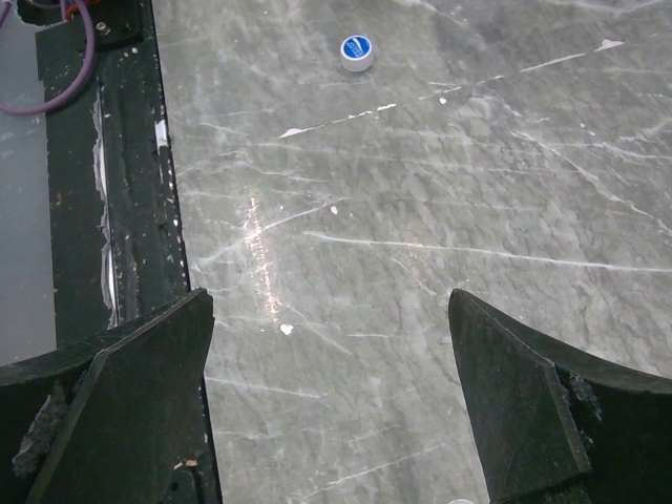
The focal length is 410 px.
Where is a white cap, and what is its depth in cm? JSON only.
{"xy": [355, 47], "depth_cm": 38.1}
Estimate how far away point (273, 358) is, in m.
0.323
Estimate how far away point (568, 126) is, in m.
0.355
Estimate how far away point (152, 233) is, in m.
0.363
